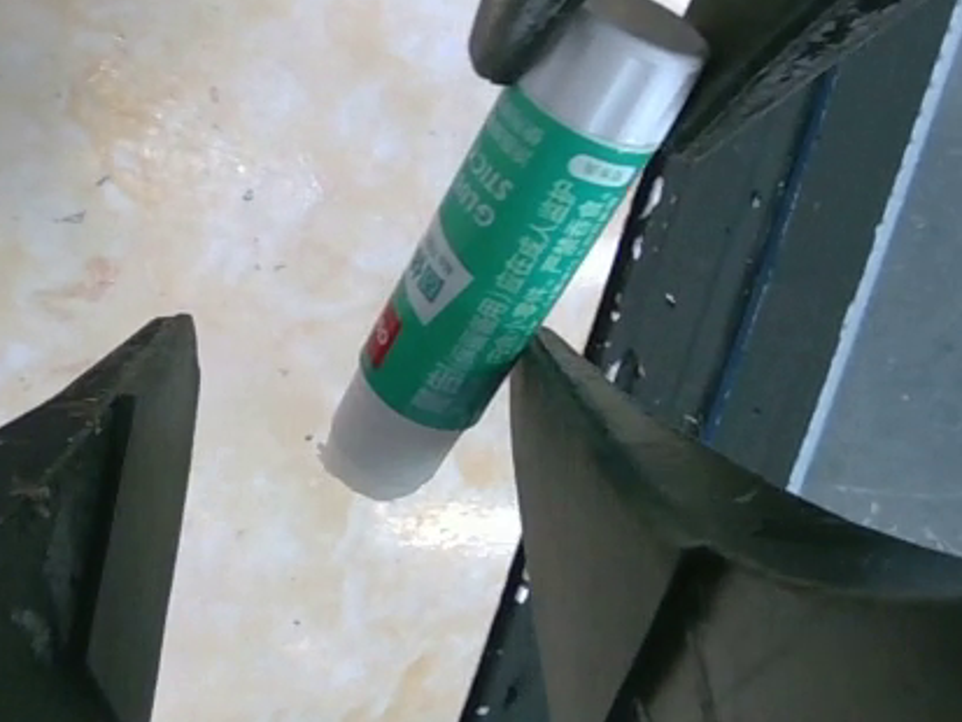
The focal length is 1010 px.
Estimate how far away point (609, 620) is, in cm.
9.2
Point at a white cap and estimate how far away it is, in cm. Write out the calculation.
Pixel: (387, 450)
Edges: (334, 418), (432, 477)
Size in the image = √((432 - 334)² + (477 - 418)²) = 114 px
Real size ≈ 1.6 cm
Distance from the camera = focal length × real size / size in the image = 1010 × 1.6 / 114 = 14.2 cm
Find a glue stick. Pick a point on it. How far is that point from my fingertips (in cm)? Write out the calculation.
Where the fingertips would meet: pixel (344, 355), depth ≈ 14.9 cm
Glue stick: pixel (578, 124), depth ≈ 10.9 cm
Forward = object depth - fingertip depth = 10.9 - 14.9 = -4.0 cm
Right of the fingertips ≈ 2.5 cm
Down from the fingertips ≈ -3.0 cm
Straight-line distance = √(forward² + right² + down²) = √((-4.0)² + 2.5² + (-3.0)²) = 5.6 cm
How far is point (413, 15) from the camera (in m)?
0.279
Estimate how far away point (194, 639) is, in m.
0.292
